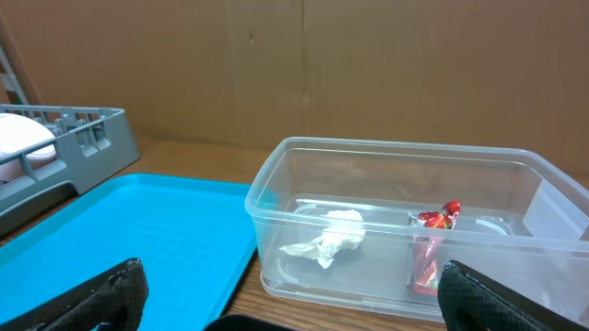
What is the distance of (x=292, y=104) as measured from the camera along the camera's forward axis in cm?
61.0

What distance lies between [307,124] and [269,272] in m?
0.365

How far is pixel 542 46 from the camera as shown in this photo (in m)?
0.459

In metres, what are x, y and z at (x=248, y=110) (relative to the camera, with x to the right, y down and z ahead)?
(-0.096, -0.115, 0.643)

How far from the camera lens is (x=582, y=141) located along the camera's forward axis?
0.499 m

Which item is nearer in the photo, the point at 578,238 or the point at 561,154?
the point at 578,238

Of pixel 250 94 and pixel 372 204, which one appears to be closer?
pixel 372 204

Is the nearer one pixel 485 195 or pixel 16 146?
pixel 485 195

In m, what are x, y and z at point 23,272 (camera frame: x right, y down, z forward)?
(-0.315, 0.124, 0.349)

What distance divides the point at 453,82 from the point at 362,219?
0.952 feet

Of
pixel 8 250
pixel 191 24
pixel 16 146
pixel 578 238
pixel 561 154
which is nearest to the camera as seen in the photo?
pixel 578 238

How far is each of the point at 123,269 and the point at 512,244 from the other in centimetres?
25.8

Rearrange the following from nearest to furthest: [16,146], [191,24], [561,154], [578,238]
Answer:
[578,238], [16,146], [561,154], [191,24]

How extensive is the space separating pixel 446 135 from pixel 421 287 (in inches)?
13.95

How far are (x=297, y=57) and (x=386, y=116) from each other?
19.8 cm

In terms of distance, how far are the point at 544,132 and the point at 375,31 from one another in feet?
1.075

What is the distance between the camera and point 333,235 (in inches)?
10.52

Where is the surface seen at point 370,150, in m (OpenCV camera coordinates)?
(0.102, -0.020, 0.412)

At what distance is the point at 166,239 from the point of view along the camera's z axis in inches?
15.63

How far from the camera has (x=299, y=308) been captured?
0.303 m

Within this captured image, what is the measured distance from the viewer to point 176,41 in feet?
2.040

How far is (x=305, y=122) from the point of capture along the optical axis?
2.029 feet

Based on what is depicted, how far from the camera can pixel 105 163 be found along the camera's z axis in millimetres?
556
